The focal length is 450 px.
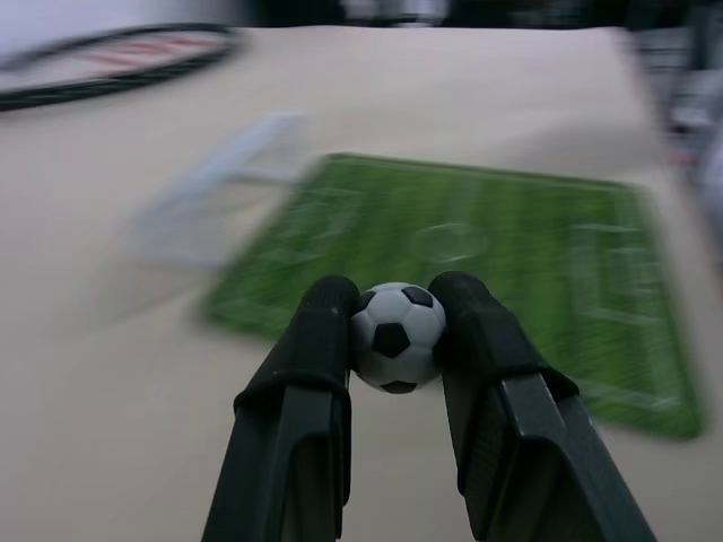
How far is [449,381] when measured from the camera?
0.084 m

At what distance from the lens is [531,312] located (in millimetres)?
206

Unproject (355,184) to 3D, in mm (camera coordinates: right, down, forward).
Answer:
(-4, -62, 314)

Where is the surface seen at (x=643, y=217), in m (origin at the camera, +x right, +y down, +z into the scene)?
(0.166, -0.033, 0.259)

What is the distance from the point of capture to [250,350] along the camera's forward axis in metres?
0.202

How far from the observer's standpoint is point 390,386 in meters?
0.083

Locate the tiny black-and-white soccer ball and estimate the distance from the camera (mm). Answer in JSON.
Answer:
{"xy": [395, 335], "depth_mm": 81}

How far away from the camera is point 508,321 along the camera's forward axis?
0.075 m

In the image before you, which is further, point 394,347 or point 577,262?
point 577,262

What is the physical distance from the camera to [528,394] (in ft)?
0.205

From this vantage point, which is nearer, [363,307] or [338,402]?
[338,402]

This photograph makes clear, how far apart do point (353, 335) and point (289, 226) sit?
0.667 feet

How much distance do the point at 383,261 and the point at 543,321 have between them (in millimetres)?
87

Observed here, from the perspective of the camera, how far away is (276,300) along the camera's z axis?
22.6 centimetres

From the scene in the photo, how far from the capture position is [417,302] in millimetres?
84

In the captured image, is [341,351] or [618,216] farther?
[618,216]

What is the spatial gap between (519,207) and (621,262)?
7.0cm

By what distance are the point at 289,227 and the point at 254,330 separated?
0.086 meters
